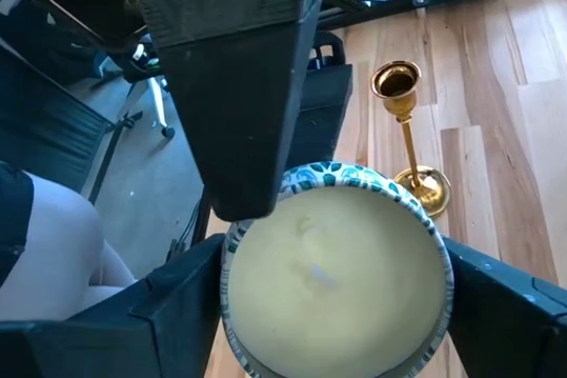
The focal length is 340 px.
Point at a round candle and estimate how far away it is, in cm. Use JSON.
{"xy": [338, 272], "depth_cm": 9.4}
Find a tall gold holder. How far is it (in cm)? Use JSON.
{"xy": [396, 79], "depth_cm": 24.0}
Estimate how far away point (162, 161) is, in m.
1.867
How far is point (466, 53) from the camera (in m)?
0.446
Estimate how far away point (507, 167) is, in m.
0.366
